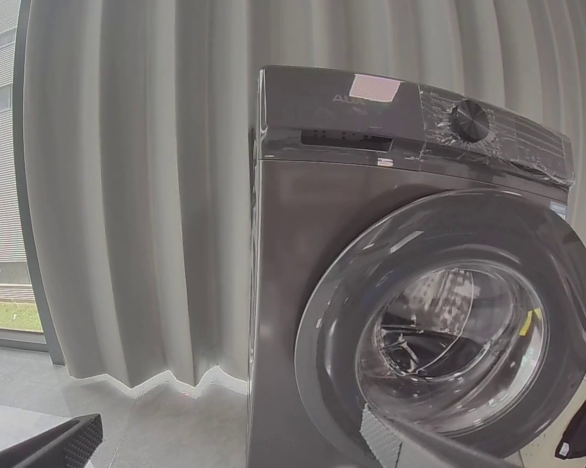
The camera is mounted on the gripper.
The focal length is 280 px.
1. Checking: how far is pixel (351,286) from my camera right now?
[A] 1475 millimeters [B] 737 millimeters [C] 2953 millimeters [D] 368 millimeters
D
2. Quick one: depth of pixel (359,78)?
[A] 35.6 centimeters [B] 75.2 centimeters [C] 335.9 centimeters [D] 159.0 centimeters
A
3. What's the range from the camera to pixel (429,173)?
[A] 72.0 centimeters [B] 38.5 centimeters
B
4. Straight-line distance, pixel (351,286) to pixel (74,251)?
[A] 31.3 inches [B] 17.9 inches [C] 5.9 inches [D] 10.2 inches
A
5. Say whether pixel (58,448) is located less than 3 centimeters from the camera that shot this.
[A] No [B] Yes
A
